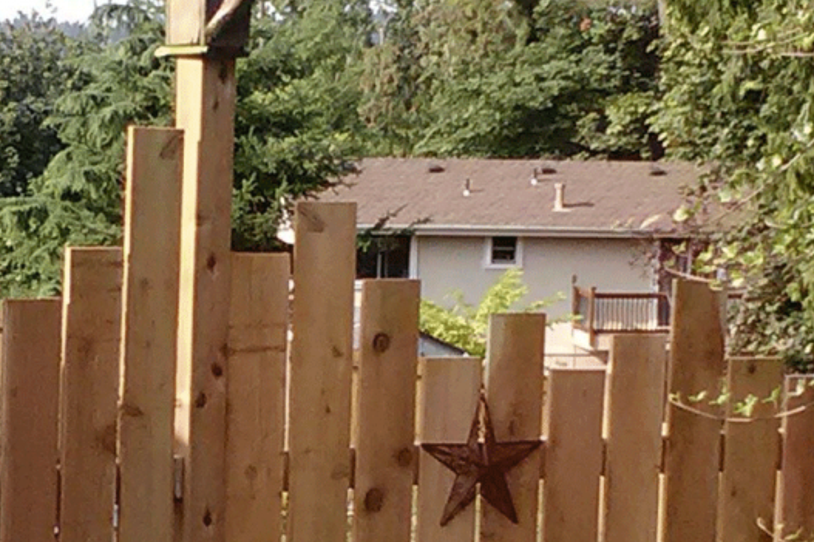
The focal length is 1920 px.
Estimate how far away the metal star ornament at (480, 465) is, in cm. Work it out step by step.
Opposite edges: (482, 388), (442, 526)
True size ~ 30.5 cm
Size in the image = sqrt((482 - 442)**2 + (526 - 388)**2) = 144 px
Depth = focal length * true size / size in the image = 1920 * 30.5 / 144 = 406.7 cm
